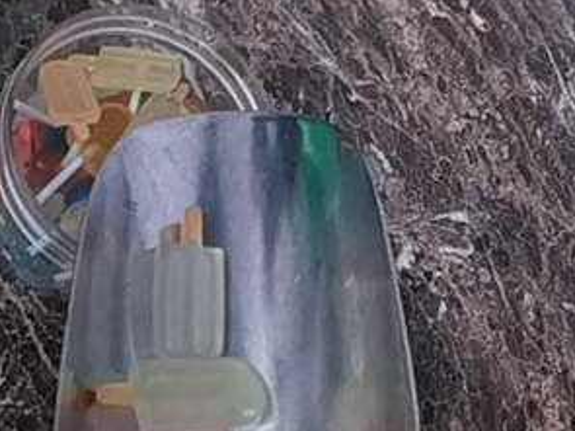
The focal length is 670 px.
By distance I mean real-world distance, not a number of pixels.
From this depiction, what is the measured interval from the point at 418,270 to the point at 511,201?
0.276ft

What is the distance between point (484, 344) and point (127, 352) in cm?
25.0

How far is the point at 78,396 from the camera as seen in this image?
0.095 meters

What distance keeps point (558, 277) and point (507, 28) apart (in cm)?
15.3

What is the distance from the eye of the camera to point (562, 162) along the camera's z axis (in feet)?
1.261

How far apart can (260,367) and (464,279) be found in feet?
0.770

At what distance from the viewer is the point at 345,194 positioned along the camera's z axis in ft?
0.398

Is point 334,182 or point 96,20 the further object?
point 96,20

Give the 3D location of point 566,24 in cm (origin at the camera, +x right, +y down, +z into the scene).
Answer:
(19.5, -13.6, 43.1)

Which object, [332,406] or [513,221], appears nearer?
[332,406]

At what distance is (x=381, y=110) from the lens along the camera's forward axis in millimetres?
313

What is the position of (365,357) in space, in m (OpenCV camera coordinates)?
(0.013, 0.022, 0.104)

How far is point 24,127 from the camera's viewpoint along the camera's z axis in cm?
17.3

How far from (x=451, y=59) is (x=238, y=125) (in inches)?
10.02

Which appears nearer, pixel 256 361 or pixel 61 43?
pixel 256 361

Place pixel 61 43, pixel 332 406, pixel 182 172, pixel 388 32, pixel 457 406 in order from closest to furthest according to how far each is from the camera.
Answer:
1. pixel 332 406
2. pixel 182 172
3. pixel 61 43
4. pixel 457 406
5. pixel 388 32

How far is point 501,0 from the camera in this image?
0.393 m

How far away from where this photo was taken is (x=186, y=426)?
0.094 m

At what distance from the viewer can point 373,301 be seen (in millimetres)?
110

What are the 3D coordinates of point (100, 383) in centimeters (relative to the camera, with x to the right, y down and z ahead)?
(-2.8, 2.5, 9.6)

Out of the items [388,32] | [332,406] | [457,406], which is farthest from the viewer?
[388,32]

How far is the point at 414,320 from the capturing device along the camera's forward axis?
0.294 meters

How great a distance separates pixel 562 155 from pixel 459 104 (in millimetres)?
90
